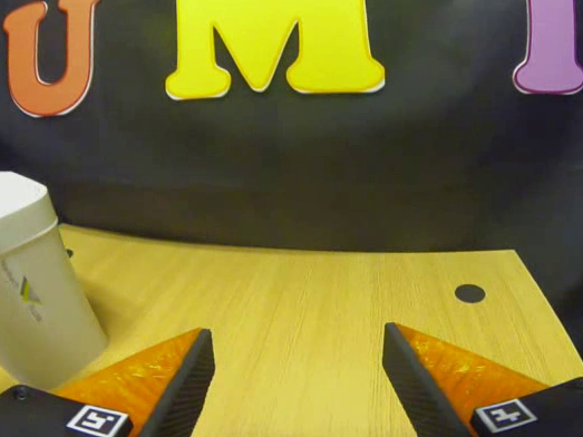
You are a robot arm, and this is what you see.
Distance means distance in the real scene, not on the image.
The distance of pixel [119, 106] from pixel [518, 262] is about 33.6 inches.
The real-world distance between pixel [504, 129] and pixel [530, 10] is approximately 10.1 inches.
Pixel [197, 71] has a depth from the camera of 21.4 inches.
